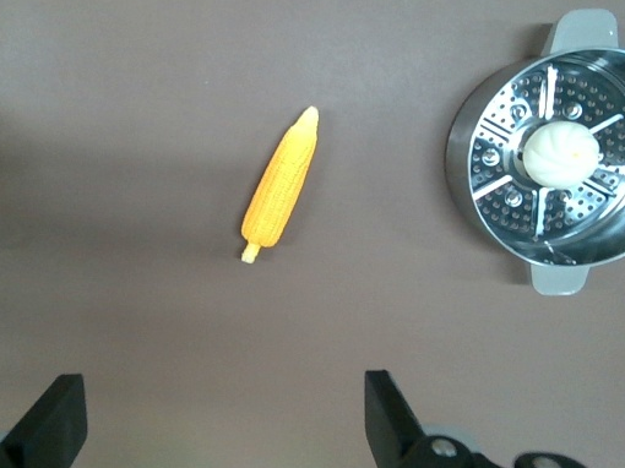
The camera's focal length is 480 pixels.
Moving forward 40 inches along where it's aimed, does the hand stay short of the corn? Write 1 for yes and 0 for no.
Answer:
0
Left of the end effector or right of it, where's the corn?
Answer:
right
